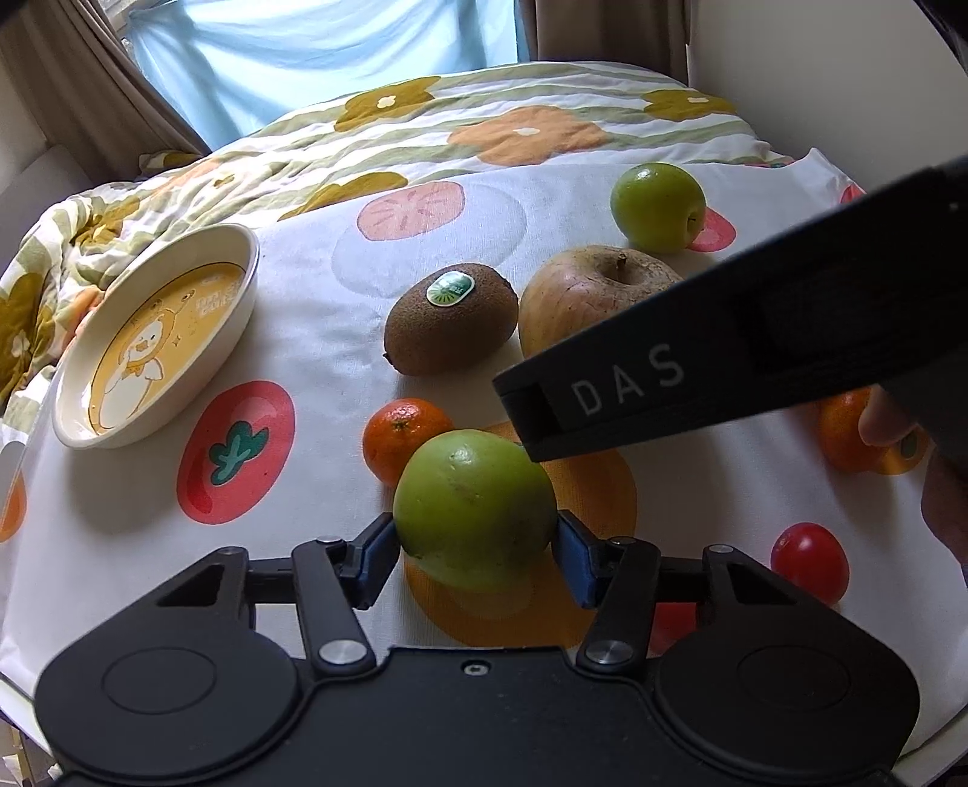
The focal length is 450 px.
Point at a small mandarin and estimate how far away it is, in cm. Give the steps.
Location: (403, 433)
Edge pixels: (368, 467), (432, 403)
Size in pixels = √((432 - 368)² + (467 - 403)²) = 91 px
Actual size ≈ 3.5 cm
Distance = focal length × actual size / size in pixels = 450 × 3.5 / 91 = 17.3 cm
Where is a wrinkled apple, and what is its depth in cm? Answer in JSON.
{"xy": [590, 297], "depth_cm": 14.4}
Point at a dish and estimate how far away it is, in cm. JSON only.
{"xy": [152, 339], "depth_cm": 27.0}
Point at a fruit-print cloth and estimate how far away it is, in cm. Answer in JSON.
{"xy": [315, 339], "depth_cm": 24.1}
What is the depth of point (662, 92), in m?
0.771
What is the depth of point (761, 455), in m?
0.165
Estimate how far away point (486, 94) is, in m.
0.834
